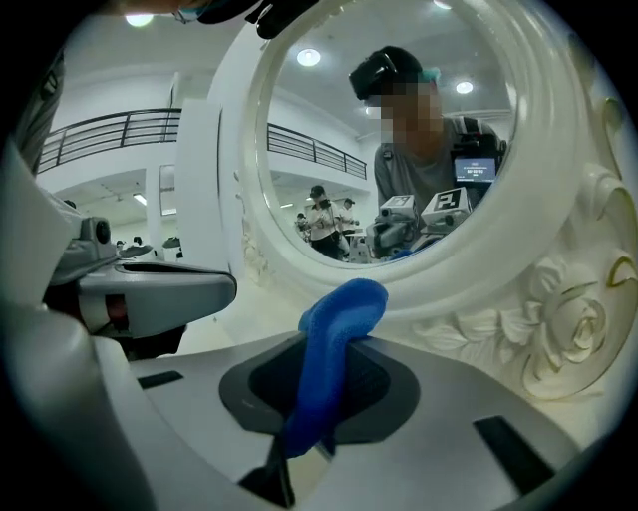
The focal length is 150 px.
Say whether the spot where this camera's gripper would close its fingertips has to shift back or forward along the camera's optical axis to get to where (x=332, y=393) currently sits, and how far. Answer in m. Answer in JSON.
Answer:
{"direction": "back", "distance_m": 0.025}

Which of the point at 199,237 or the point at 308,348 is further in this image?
the point at 199,237

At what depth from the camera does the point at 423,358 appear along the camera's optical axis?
5.9 cm

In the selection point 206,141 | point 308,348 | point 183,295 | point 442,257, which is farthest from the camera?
point 206,141

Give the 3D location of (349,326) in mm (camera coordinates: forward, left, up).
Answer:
(93, -20, -47)

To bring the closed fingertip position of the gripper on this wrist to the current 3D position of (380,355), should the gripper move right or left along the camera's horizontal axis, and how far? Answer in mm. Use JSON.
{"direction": "right", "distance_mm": 39}

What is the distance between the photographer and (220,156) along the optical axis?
0.689m

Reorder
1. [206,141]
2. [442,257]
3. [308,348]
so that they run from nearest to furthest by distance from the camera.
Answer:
[308,348], [442,257], [206,141]

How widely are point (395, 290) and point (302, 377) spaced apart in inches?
4.67

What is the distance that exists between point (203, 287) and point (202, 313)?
1.7 cm

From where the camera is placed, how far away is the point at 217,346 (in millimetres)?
255

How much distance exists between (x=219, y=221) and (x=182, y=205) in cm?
22.3

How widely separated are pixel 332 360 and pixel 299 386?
0.099ft

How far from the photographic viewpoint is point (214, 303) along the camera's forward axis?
8.9 cm

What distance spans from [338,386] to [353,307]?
57 mm

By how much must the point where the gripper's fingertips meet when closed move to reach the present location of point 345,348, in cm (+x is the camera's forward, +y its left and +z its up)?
(-1.8, -2.4, -0.8)

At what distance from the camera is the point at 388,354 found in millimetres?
68

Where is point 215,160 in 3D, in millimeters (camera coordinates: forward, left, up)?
(674, 592, 546)

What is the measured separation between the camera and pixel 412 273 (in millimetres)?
133

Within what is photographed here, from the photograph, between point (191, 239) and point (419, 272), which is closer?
point (419, 272)

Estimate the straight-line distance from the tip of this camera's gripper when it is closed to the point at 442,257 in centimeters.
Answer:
12.7

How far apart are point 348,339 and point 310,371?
34 millimetres

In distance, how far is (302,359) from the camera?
8.7 centimetres

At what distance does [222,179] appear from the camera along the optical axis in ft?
2.326

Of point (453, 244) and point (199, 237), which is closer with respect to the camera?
point (453, 244)

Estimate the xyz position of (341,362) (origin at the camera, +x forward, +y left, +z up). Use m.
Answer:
(0.087, -0.014, -0.071)

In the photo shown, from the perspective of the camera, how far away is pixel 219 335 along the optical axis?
0.289 meters
